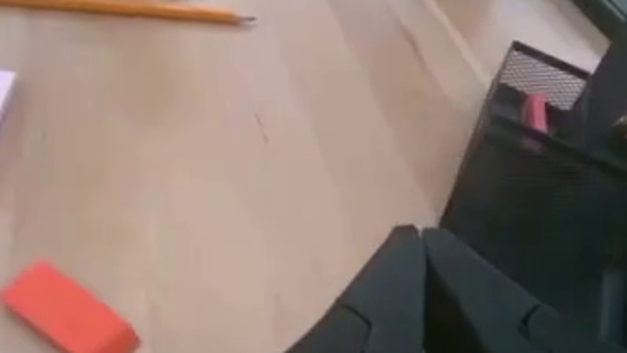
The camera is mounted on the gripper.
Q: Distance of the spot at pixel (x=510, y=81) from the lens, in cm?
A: It's roughly 36.7 cm from the lens.
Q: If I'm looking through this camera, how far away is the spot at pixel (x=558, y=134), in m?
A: The depth is 0.352 m.
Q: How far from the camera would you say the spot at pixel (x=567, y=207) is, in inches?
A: That's 11.4 in.
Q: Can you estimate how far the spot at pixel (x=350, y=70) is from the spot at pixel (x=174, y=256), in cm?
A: It's about 17.3 cm.
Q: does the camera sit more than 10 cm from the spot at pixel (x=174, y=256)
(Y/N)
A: Y.
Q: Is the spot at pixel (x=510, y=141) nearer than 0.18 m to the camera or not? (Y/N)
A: N.
